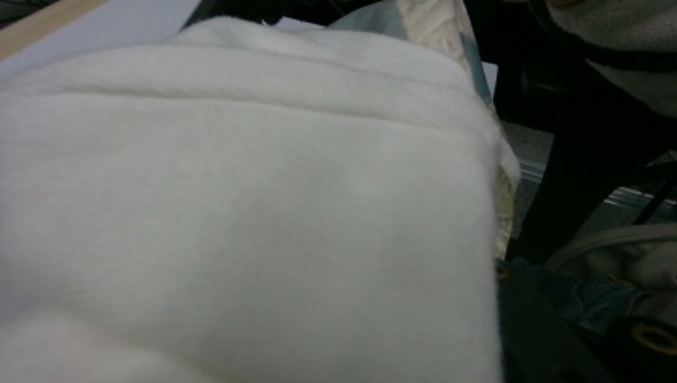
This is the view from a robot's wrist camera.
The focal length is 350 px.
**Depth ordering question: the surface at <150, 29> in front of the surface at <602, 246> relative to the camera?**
No

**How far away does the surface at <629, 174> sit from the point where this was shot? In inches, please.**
14.8

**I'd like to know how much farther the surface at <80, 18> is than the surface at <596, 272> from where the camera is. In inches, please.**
3.0

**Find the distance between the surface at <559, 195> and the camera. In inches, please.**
16.7

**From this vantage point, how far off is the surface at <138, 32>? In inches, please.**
17.1

